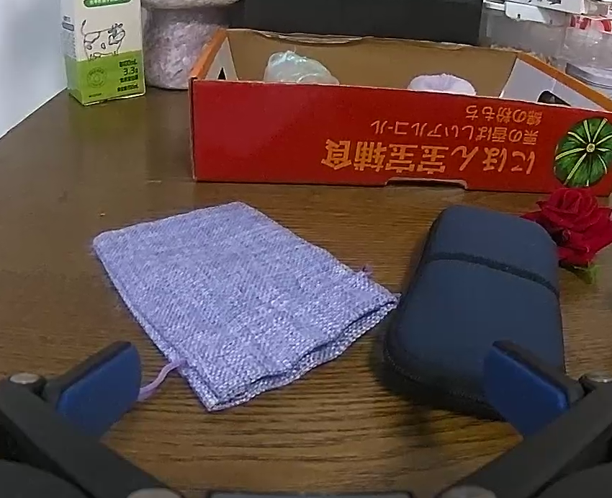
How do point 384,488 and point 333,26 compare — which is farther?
point 333,26

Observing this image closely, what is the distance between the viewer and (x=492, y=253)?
0.243 metres

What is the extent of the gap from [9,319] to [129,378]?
0.133 meters

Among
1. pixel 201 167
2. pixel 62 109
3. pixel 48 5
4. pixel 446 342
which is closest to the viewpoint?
pixel 446 342

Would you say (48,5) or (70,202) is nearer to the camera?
(70,202)

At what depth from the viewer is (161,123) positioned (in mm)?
462

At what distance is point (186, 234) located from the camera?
11.21 inches

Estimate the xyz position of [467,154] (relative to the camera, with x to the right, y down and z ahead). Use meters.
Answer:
(0.112, -0.064, 0.356)

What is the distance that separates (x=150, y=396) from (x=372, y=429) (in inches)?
3.32

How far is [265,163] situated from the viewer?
35.3 centimetres

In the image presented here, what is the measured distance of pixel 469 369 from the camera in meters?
0.181

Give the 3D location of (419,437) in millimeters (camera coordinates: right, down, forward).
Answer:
(41, 69, 186)

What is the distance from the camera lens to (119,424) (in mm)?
182

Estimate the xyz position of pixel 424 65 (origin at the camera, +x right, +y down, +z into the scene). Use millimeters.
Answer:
(126, -193, 538)

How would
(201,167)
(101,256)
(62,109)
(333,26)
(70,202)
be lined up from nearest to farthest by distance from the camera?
(101,256)
(70,202)
(201,167)
(62,109)
(333,26)

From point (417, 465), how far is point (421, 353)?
4.1 cm

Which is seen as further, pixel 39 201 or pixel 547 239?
pixel 39 201

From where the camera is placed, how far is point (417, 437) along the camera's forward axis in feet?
0.608

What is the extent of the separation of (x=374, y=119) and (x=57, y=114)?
0.328 metres

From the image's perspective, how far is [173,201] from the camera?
335 millimetres

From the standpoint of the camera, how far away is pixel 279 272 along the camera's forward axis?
24.7cm

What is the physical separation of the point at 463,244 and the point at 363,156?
0.409 feet
